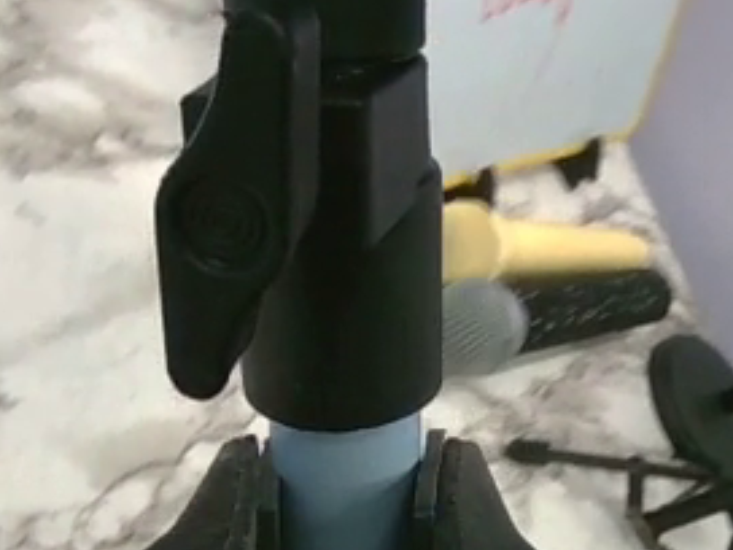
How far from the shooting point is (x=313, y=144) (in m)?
0.095

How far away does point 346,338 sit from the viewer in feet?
0.360

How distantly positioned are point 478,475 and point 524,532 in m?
0.432

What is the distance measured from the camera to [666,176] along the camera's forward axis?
0.836m

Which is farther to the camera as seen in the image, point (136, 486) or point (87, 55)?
point (87, 55)

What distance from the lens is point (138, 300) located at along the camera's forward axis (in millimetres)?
444

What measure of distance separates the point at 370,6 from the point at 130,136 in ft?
1.314

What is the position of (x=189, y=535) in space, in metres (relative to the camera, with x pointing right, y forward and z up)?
(-0.017, 0.105, -0.026)

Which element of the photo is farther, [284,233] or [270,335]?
[270,335]

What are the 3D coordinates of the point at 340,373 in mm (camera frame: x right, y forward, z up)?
(-3, 112, -10)

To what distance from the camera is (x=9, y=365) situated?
0.391 m

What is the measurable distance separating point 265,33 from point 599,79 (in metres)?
0.640

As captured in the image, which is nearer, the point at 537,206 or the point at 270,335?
the point at 270,335

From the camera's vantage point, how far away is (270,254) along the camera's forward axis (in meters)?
0.092

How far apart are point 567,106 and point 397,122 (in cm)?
59.0

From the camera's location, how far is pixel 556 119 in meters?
0.670

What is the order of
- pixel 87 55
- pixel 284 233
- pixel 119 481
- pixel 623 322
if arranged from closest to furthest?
pixel 284 233 < pixel 119 481 < pixel 87 55 < pixel 623 322

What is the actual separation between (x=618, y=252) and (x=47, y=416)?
405 mm

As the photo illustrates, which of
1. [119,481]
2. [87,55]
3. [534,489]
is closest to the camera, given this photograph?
[119,481]

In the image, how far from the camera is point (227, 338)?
0.096 m

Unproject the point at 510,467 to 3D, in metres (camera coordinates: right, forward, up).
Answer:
(0.077, 0.554, -0.102)

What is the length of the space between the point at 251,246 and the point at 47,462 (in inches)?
12.46

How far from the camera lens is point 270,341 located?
0.113m
